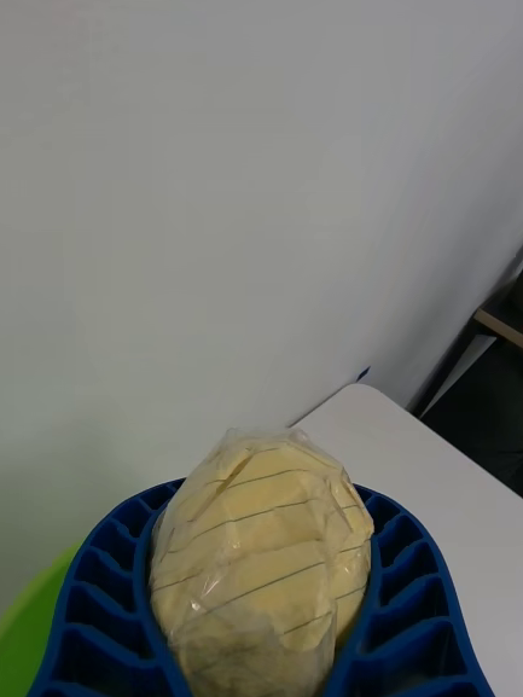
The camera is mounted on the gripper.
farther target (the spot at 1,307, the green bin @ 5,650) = The spot at 1,307.
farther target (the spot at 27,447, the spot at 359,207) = The spot at 359,207.
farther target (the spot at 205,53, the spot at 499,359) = The spot at 499,359.
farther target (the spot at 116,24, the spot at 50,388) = The spot at 50,388.
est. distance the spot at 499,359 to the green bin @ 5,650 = 253.2 cm.
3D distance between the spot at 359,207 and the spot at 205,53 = 21.5 cm.
